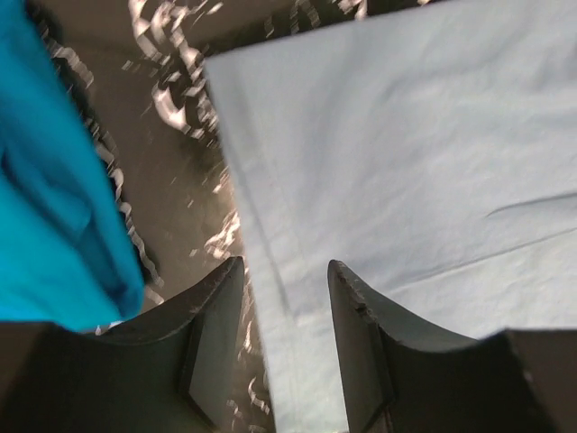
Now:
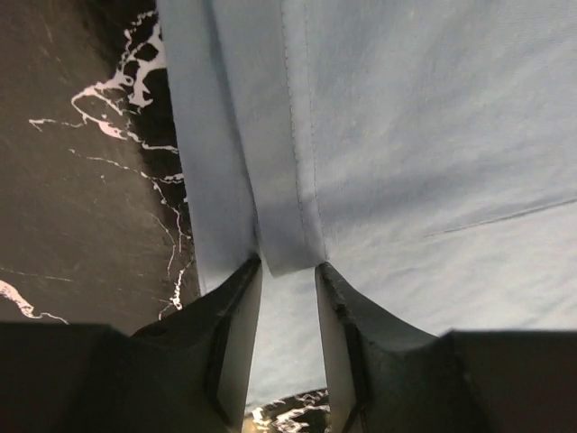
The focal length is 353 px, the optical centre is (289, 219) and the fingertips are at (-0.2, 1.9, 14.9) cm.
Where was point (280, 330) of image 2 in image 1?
[310, 368]
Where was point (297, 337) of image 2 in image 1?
[323, 375]
